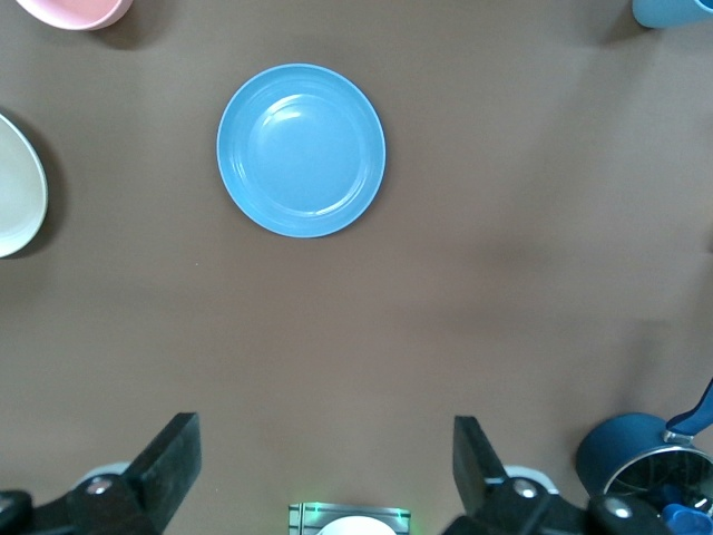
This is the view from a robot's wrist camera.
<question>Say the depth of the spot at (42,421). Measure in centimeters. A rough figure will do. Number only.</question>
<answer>64</answer>
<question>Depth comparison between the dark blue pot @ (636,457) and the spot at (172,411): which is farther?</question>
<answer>spot at (172,411)</answer>
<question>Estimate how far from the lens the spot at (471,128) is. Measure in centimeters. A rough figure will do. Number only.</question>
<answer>52</answer>
